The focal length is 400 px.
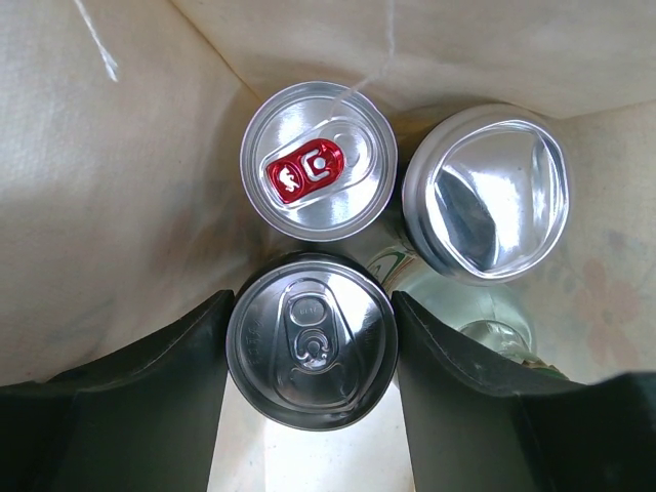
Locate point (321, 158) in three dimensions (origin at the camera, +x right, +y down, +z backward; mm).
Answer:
(-3, -30, -130)

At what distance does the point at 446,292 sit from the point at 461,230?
3.7 centimetres

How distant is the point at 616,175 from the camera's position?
124 millimetres

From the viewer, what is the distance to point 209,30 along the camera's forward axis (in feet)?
0.334

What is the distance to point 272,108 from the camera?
12.8 centimetres

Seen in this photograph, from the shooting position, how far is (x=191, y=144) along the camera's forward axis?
0.368ft

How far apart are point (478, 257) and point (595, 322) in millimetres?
67

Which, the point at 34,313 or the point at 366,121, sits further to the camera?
the point at 366,121

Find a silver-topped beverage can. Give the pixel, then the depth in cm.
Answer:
(312, 341), 12.4 cm

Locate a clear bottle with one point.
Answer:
(482,318)

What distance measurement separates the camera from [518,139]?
11.8cm

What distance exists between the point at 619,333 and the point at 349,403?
0.098 m

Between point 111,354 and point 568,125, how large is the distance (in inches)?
6.04

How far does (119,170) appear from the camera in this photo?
7.9 cm

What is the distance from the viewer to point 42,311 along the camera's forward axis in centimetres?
6.7

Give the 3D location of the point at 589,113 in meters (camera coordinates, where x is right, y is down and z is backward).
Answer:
(0.082, -0.043, -0.125)

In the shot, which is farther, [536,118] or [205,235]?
[205,235]

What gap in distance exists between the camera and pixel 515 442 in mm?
54
